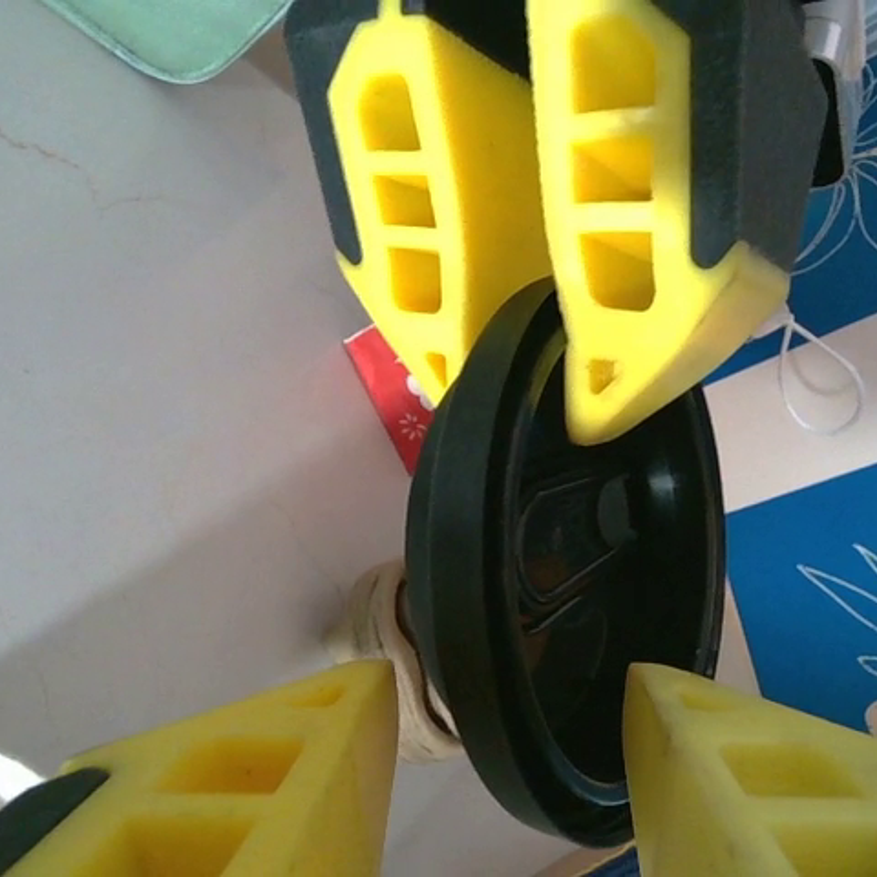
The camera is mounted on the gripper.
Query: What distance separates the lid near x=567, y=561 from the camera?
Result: 0.125 m
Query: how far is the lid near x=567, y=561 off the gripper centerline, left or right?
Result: right by 0.009 m
